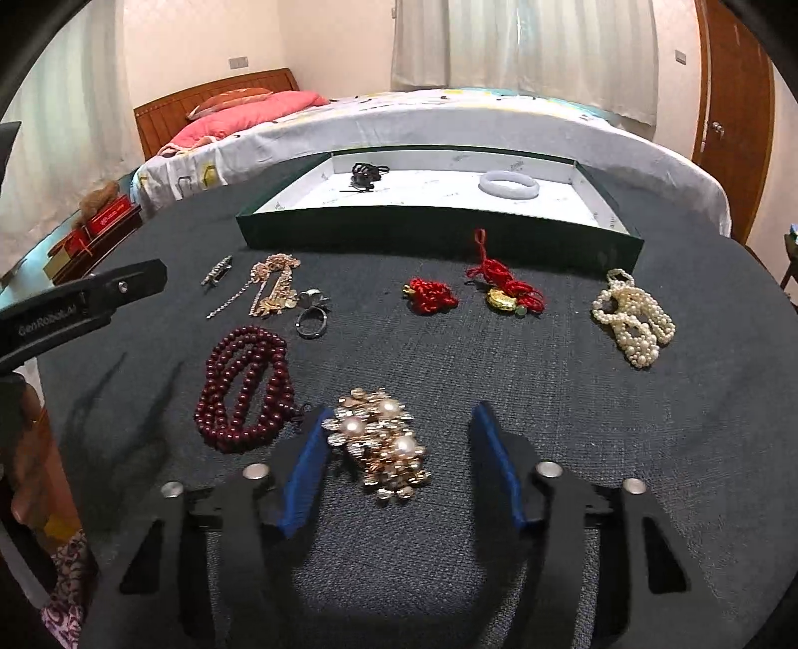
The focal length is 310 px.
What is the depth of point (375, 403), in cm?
11.9
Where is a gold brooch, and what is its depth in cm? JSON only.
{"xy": [369, 424], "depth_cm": 11.1}
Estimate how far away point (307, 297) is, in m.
0.168
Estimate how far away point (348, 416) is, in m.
0.112
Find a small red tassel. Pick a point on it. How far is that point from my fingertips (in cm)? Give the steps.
Where the fingertips would meet: pixel (405, 418), depth: about 12.9 cm
Small red tassel: pixel (428, 296), depth: about 16.7 cm
Ahead = object depth - fingertip depth = 16.7 - 12.9 = 3.8 cm
Right of the fingertips: about 1.3 cm
Down from the fingertips: about -5.7 cm
Distance = sqrt(ahead^2 + right^2 + down^2) = sqrt(3.8^2 + 1.3^2 + (-5.7)^2) = 7.0 cm
